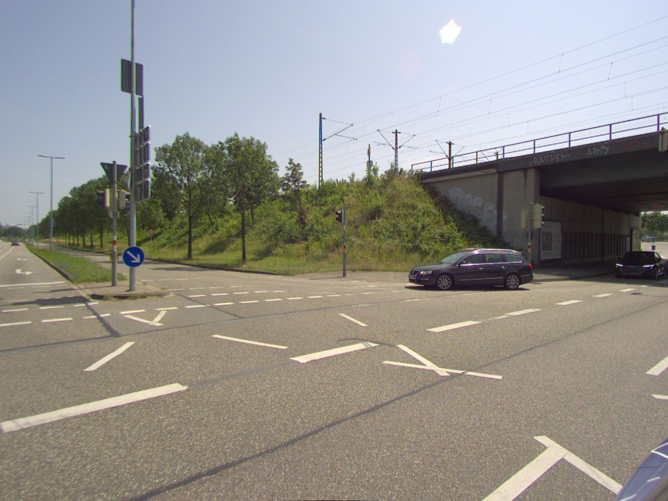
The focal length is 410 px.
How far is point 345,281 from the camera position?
17.6 metres

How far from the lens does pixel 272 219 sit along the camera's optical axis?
142ft

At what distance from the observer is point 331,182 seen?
4133 cm

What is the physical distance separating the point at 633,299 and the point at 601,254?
1084 inches

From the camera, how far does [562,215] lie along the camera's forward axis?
29.4 metres

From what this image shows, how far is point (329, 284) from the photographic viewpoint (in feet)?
52.9

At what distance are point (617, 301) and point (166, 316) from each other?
471 inches

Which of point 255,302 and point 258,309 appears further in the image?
point 255,302

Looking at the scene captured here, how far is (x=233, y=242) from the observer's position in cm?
4332

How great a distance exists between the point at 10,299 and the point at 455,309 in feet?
38.1

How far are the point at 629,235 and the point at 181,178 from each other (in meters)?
43.4

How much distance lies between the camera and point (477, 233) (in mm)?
26888

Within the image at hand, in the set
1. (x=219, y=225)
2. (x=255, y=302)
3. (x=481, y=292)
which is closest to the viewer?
(x=255, y=302)

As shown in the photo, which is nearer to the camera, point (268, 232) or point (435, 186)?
point (435, 186)

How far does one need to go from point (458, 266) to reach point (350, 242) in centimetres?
1199

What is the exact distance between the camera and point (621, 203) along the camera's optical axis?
39.5 metres

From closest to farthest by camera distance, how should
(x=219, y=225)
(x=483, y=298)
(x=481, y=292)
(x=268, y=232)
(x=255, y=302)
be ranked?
(x=255, y=302) → (x=483, y=298) → (x=481, y=292) → (x=268, y=232) → (x=219, y=225)

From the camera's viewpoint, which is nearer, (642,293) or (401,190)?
(642,293)

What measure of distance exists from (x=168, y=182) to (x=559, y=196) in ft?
104

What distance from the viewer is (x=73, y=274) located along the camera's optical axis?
1615cm

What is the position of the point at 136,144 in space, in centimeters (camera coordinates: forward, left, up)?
(1236, 593, 305)

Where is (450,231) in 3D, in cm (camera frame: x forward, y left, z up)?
(2643, -740, 114)

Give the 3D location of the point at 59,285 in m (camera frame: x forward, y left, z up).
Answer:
(14.39, 9.56, -1.17)
